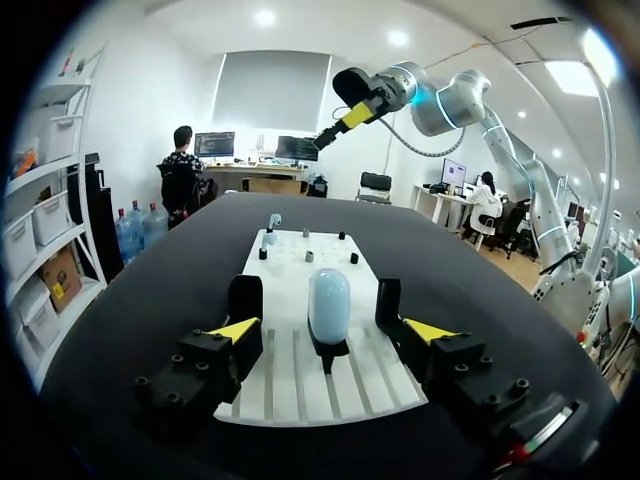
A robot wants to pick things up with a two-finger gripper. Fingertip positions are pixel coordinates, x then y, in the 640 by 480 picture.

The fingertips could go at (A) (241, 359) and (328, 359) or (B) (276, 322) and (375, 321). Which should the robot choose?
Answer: B

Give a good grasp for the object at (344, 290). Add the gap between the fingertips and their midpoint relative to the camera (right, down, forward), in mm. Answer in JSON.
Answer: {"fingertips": [[292, 321], [360, 321]], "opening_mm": 46, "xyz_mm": [-2, 52, 133]}

